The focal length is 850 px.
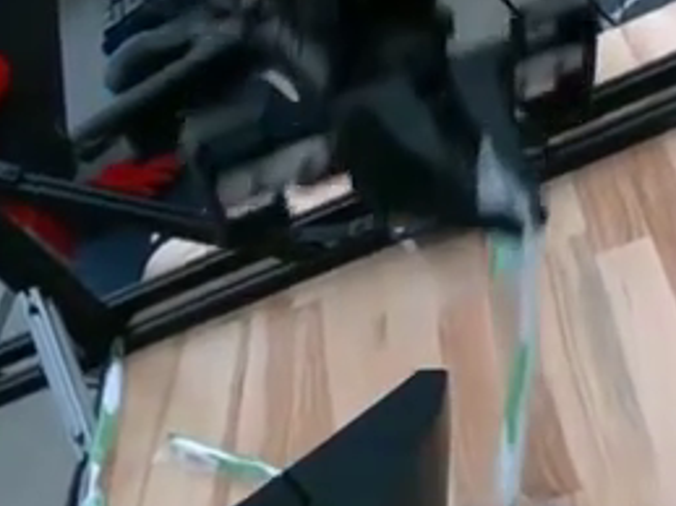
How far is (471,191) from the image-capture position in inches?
11.81

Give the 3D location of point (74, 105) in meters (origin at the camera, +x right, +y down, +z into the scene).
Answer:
(-0.324, -0.186, 1.152)

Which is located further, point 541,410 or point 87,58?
point 87,58

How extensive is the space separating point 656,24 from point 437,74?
51.6 centimetres

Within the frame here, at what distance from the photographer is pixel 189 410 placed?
2.429 ft

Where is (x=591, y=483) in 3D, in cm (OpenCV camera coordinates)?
(15.3, 14.0, 49.2)

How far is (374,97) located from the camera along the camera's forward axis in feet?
1.04

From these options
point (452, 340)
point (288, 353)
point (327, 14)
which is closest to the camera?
point (327, 14)

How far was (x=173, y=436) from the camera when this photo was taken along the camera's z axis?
28.62 inches

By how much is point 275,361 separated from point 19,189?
238 mm

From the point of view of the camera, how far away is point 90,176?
1802 mm

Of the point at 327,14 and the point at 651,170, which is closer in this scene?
the point at 327,14

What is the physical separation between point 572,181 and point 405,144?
0.41 meters

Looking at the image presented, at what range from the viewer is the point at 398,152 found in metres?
0.32

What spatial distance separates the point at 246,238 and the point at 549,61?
15.0 centimetres

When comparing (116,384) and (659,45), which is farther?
(116,384)

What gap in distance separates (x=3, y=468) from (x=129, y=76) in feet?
4.99

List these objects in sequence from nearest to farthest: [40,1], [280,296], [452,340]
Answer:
[452,340] < [280,296] < [40,1]

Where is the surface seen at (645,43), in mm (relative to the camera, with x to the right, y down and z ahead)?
(285, -196, 749)

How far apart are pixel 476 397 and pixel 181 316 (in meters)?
0.33

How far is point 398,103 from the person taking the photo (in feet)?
1.04

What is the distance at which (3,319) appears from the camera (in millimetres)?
2834

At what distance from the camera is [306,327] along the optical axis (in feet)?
2.40
